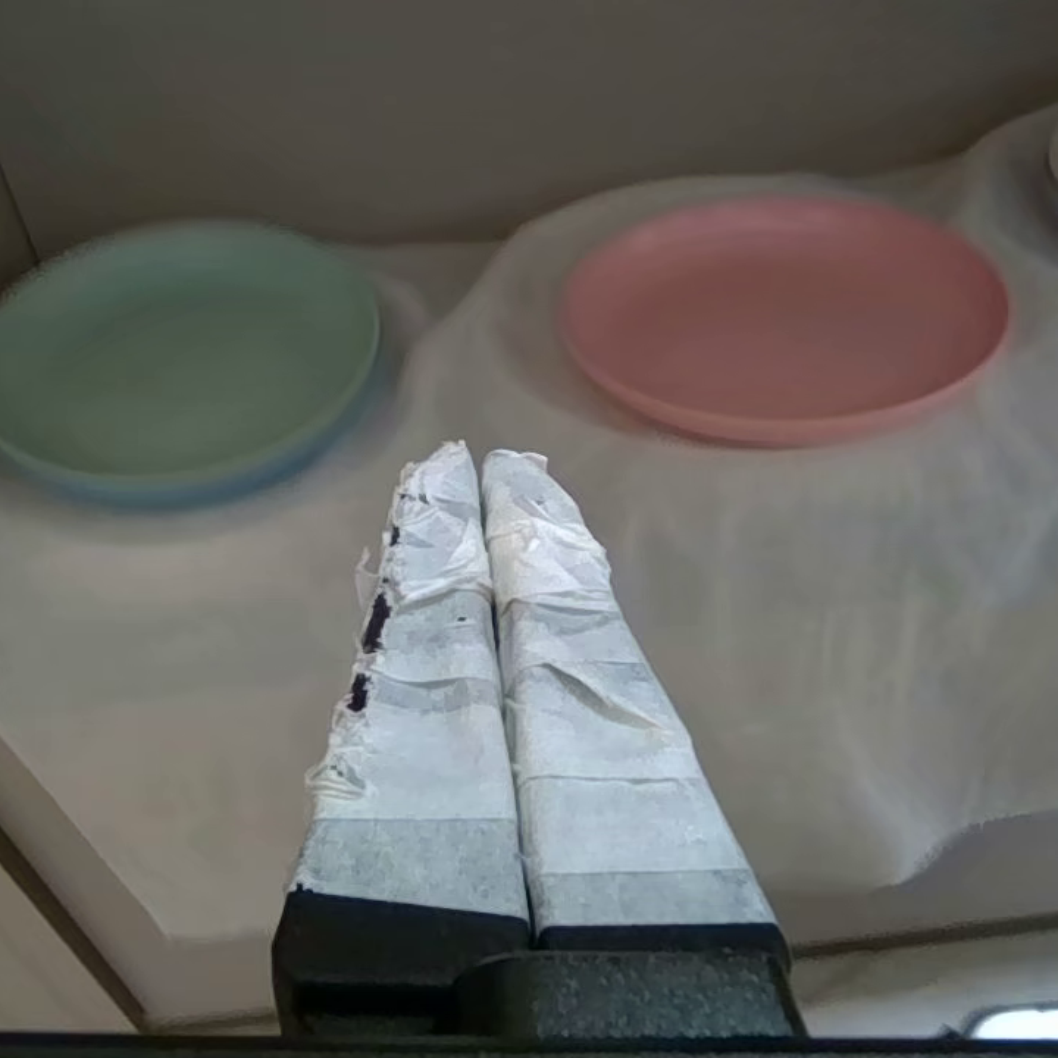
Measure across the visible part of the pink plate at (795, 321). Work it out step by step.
True size ≈ 19.2 cm
Edges: (562, 321), (1005, 321)
Apparent size = 1005 − 562 = 443 px
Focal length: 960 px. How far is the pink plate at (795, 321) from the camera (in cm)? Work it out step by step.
Depth = focal length × true size ÷ apparent size = 960 × 19.2 ÷ 443 = 41.6 cm
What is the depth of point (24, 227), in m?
0.643
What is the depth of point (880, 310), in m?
0.442
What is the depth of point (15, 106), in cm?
58.9
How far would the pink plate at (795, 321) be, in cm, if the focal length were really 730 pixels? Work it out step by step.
Depth = focal length × true size ÷ apparent size = 730 × 19.2 ÷ 443 = 31.6 cm
